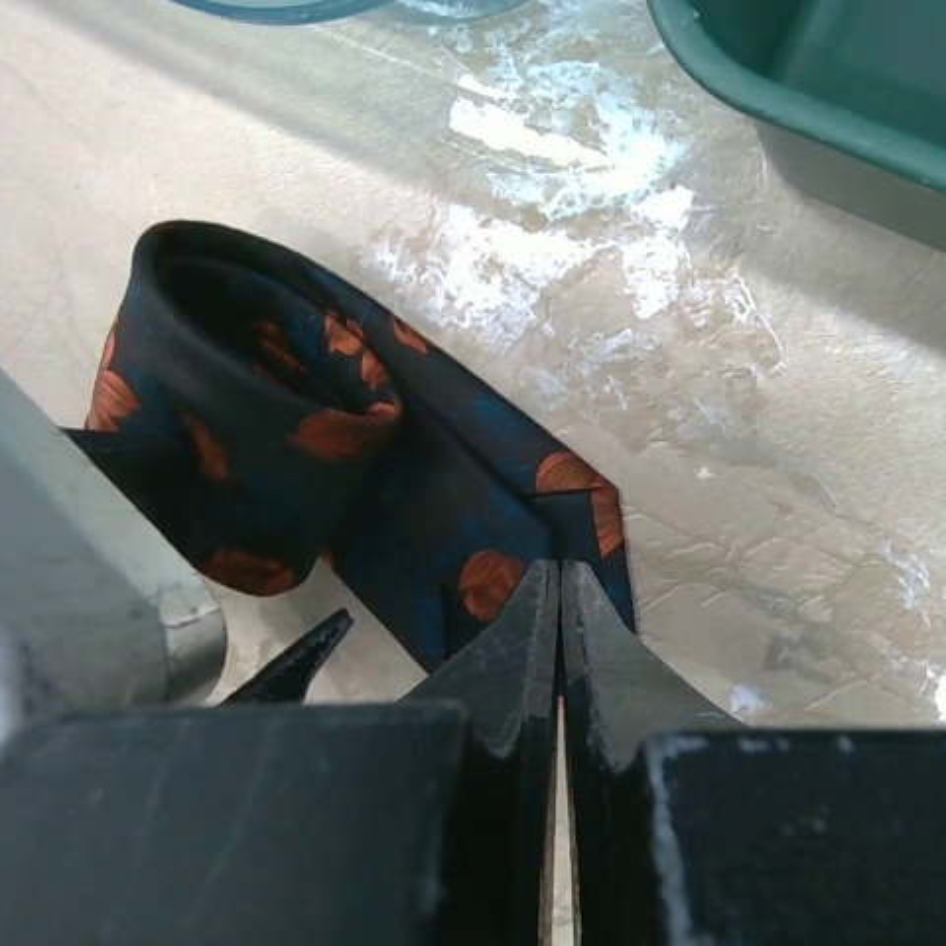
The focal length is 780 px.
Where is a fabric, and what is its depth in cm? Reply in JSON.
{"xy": [282, 424], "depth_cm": 19.0}
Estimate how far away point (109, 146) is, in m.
0.252
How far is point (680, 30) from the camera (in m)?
0.109
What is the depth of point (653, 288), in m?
0.199
